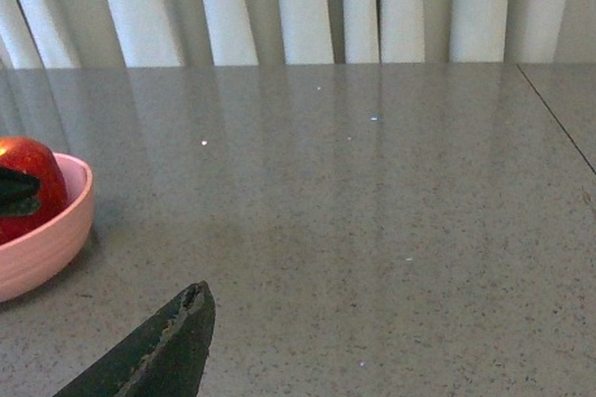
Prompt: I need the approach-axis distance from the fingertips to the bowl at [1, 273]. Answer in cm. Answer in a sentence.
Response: The approach-axis offset between the TCP and the bowl is 14.8 cm.

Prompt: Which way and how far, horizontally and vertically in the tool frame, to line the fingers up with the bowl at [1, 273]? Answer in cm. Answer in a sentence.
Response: The gripper should go 21.4 cm to the left and 12.4 cm down.

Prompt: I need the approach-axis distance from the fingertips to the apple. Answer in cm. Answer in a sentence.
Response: The approach-axis offset between the TCP and the apple is 22.0 cm.

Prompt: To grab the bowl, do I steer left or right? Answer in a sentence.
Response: The side of the gripper that the bowl is on is the left.

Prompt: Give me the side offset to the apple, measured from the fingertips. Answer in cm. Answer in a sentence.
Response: For the fingers to line up with the apple, the hand should shift 23.2 cm to the left.

